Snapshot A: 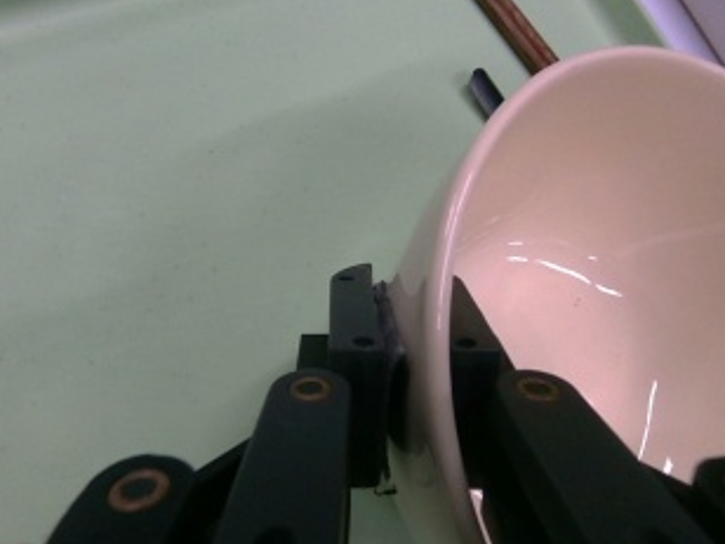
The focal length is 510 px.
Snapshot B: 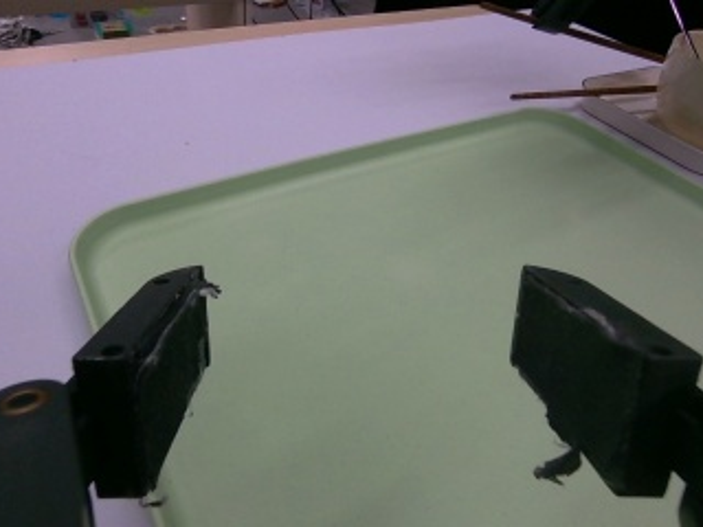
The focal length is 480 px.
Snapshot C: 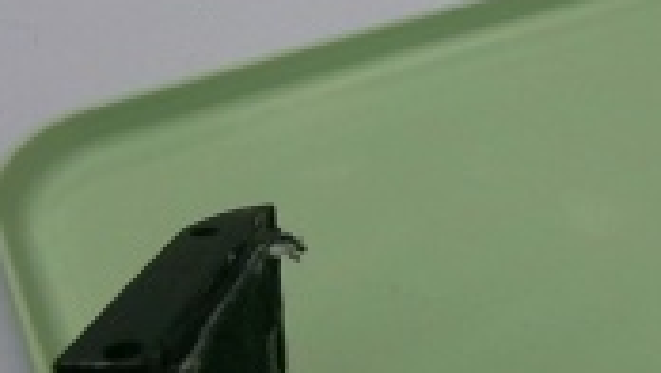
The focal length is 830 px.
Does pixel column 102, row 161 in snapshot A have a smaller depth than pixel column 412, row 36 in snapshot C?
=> Yes
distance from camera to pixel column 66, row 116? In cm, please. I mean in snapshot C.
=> 25.9 centimetres
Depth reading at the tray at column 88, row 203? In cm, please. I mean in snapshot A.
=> 12.2 centimetres
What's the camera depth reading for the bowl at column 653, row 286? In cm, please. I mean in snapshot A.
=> 13.1 centimetres
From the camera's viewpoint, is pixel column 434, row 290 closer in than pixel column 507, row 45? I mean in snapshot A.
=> Yes
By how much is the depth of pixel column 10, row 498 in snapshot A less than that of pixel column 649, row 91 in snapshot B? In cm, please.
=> 35.2 centimetres
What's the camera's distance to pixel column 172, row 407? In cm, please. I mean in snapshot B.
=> 7.7 centimetres
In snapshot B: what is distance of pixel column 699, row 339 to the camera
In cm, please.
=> 24.8 centimetres
